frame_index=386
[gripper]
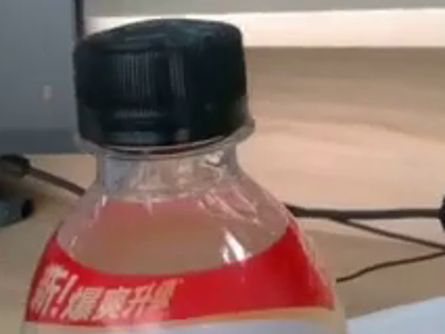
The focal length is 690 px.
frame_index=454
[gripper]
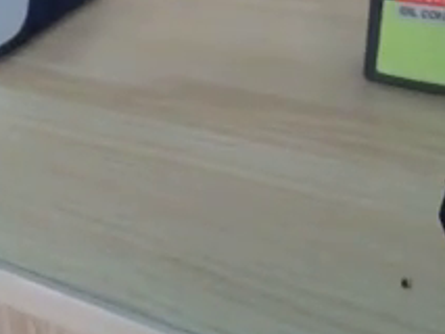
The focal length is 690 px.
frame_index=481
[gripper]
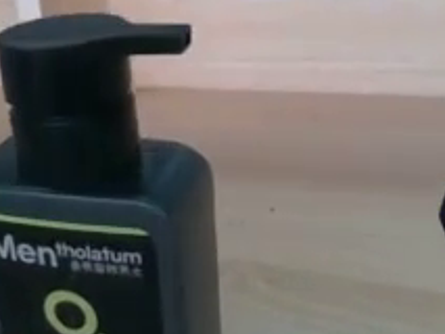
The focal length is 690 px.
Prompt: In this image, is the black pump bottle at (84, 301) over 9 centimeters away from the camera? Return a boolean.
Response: true

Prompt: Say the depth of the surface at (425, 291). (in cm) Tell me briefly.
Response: Roughly 27.8 centimeters from the viewpoint.

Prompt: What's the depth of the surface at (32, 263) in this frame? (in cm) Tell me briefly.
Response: It's roughly 16.6 centimeters from the lens.

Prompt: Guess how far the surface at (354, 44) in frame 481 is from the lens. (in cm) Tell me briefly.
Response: I'd say 42.6 centimeters.

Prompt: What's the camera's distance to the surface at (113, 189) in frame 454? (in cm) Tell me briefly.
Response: Roughly 24.5 centimeters from the viewpoint.

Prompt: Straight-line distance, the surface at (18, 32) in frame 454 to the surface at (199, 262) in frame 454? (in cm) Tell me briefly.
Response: ~18.1 centimeters

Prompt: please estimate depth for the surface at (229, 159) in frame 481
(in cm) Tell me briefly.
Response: Approximately 38.5 centimeters.

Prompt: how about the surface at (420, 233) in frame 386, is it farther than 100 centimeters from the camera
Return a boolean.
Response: false

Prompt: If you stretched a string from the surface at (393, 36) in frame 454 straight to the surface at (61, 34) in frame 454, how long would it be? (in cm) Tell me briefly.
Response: About 16.5 centimeters, straight-line.

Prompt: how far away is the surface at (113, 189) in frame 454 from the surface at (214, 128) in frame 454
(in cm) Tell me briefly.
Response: approx 5.1 centimeters

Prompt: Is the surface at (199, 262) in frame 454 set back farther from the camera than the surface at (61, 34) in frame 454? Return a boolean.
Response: false

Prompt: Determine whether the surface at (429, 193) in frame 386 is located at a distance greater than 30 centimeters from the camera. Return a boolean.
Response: true

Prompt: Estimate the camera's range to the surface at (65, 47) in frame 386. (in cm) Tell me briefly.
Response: That's 35.8 centimeters.

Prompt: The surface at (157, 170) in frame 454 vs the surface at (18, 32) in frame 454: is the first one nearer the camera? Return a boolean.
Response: true

